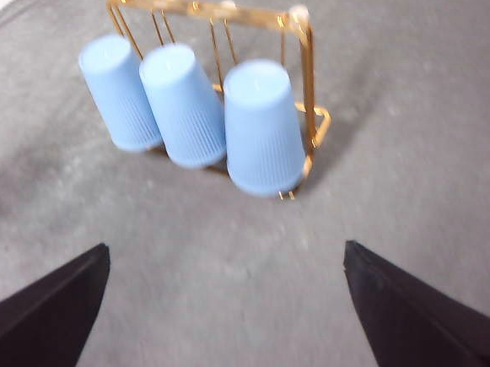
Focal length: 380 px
With sorted(objs, key=lambda o: o.x), would the blue cup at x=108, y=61 appear after or before a detection at the image's centre column? Before
If this photo were printed as a transparency, would the blue cup appear on the right or left when viewed face-down? Right
